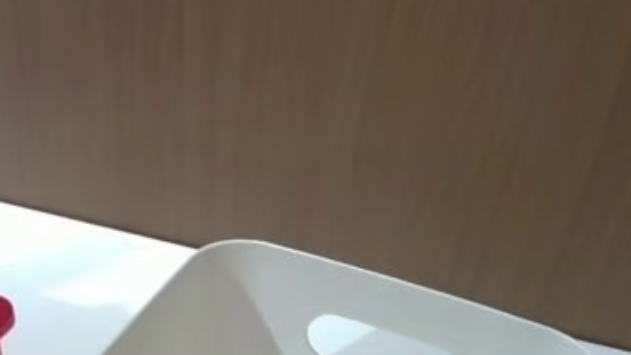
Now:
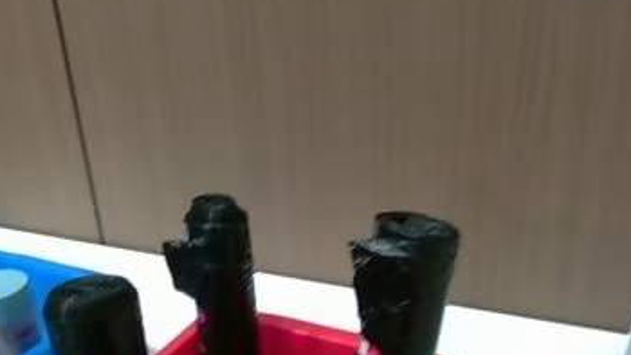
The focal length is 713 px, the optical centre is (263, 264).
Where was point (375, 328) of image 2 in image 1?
out of view
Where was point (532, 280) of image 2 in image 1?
[180, 206]
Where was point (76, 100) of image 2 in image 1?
out of view
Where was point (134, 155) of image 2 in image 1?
out of view
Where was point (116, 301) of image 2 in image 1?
out of view
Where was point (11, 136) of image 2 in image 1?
out of view
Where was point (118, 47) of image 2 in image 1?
out of view
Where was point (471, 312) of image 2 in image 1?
[121, 237]
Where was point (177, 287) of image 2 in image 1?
out of view
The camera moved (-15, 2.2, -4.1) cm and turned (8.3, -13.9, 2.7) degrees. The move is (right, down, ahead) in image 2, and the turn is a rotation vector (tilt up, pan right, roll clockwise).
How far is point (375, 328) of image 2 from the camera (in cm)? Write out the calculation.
In image 1: out of view, so can't triangulate
Depth by eye ≈ 38.7 cm
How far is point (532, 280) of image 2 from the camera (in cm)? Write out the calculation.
In image 1: (180, 206)
Lens distortion: small
Corrected for the turn = (180, 206) rotated by (-8.3, 13.9, -2.7) degrees = (354, 310)
Disparity in x = 354 − 532 = -178 px
Pixels from centre = 354 − 263 = 91 px
Depth = (focal length × move right − pixels from centre × move ahead) / disparity = (713 × (-15) − 91 × (-4.1)) / (-178) = (-10695 − (-373.1)) / (-178) = -10321.9 / (-178) = 58.0 cm
